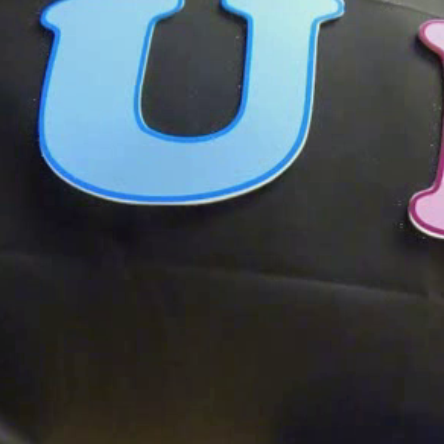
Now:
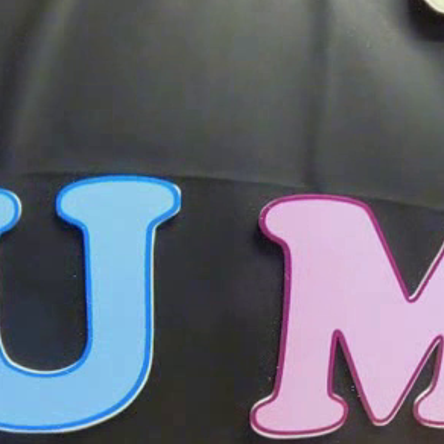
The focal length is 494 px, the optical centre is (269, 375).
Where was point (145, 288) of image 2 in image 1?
[307, 72]
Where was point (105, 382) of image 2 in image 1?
[253, 150]
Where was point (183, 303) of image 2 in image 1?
[344, 93]
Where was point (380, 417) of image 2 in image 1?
out of view
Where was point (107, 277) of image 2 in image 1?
[268, 57]
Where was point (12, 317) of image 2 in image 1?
[158, 89]
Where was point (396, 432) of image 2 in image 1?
out of view
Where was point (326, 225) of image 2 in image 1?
out of view
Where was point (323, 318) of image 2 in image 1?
out of view
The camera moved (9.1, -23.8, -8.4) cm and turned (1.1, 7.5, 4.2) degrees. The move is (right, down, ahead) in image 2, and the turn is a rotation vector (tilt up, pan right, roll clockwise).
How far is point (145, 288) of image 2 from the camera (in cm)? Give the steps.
Same point in image 1: (307, 72)
Lens distortion: too large to triangulate
Depth by eye ≈ 50.5 cm
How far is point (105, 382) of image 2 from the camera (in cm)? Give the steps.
Same point in image 1: (253, 150)
Lens distortion: too large to triangulate
Depth by eye ≈ 52.1 cm
